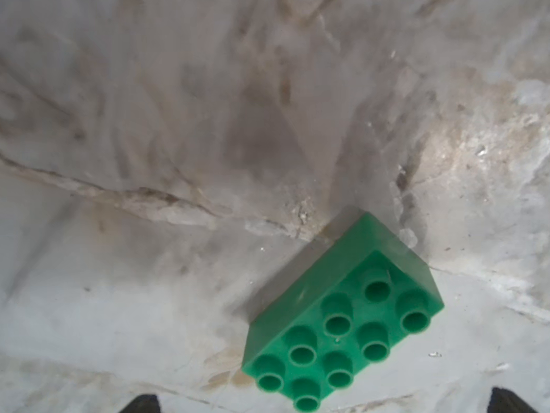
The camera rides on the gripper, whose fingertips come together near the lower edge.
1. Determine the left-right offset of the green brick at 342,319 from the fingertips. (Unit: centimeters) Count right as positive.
+0.5
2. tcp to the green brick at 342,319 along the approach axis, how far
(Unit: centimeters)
2.1
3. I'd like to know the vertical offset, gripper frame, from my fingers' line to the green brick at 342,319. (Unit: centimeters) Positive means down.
-1.0
